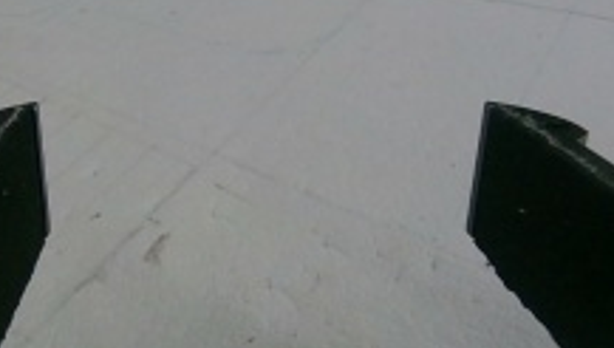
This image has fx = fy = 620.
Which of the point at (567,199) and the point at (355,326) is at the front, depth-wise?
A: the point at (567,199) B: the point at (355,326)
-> A: the point at (567,199)
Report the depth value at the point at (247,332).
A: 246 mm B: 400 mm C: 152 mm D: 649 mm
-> C: 152 mm
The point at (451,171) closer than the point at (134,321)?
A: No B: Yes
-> A: No
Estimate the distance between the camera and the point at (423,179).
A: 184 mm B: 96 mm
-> A: 184 mm
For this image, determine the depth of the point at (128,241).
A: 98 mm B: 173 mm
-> B: 173 mm
